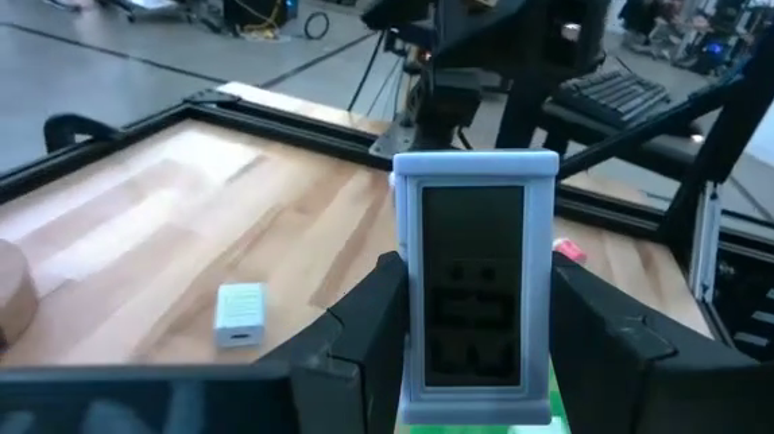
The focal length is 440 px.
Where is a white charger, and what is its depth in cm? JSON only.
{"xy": [240, 303], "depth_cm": 34.5}
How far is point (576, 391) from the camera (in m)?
0.08
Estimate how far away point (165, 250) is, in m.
0.41
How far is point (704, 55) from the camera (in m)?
4.58
